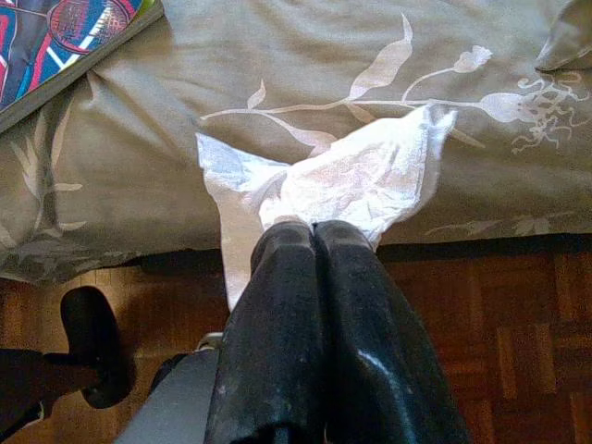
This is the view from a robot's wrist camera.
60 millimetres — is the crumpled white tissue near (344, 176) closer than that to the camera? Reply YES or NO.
NO
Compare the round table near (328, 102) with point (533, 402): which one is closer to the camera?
I can't spot any round table.
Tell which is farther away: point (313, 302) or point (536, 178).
Point (536, 178) is the farther one.
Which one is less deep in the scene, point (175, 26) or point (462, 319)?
Should be point (175, 26).
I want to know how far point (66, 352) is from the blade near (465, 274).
I don't see the blade anywhere in the frame.
